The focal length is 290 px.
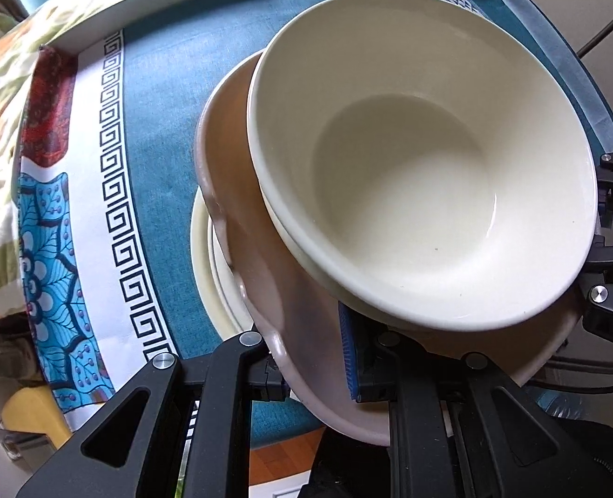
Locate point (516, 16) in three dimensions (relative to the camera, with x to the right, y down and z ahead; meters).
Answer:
(0.318, -0.341, 0.230)

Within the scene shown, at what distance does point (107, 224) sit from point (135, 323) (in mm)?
73

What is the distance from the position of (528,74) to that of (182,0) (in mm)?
311

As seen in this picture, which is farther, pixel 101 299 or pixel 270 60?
pixel 101 299

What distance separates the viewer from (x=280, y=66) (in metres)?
0.07

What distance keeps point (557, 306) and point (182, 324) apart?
19.3 cm

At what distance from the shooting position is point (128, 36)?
19.2cm

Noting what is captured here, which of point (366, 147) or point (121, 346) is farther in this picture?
point (121, 346)

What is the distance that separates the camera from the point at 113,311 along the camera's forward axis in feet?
0.53

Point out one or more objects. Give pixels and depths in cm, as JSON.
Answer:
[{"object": "cream plate", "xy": [213, 281], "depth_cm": 13.7}, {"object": "pinkish-brown scalloped plate", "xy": [269, 299], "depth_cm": 8.0}]

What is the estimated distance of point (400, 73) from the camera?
9.8 centimetres

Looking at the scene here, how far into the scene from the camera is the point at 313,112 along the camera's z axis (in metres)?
0.10

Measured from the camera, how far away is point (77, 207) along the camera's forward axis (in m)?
0.17

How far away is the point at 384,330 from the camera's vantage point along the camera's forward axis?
83mm

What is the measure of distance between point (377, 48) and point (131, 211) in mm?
181

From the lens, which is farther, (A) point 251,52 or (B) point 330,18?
(A) point 251,52

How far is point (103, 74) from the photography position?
7.32 inches

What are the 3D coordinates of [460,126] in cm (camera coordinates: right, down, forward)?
(6.7, -5.2, 10.4)
